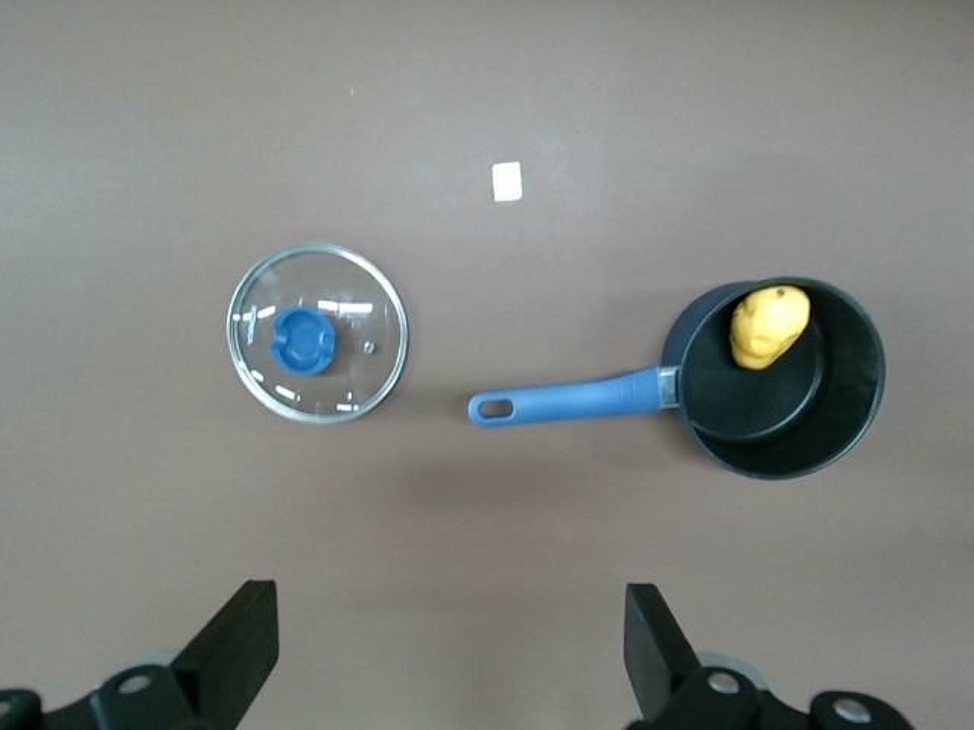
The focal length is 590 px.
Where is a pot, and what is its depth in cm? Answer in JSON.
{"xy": [790, 409], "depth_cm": 56.3}
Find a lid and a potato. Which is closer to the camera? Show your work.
Lid: at (318, 352), depth ≈ 51.7 cm
Potato: at (767, 323), depth ≈ 46.1 cm
Comparison: 46.1 < 51.7
Closer to the camera: potato
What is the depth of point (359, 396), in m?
0.572
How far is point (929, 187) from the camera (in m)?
0.532
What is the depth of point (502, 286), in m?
0.554
